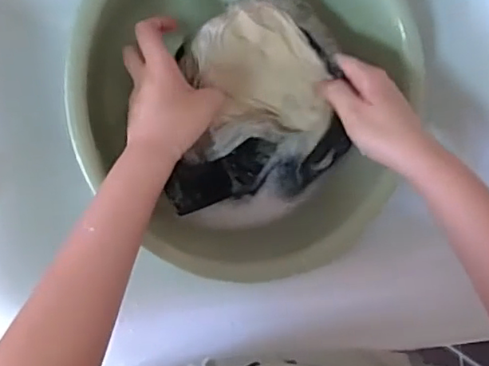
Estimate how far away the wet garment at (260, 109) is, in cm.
51.6
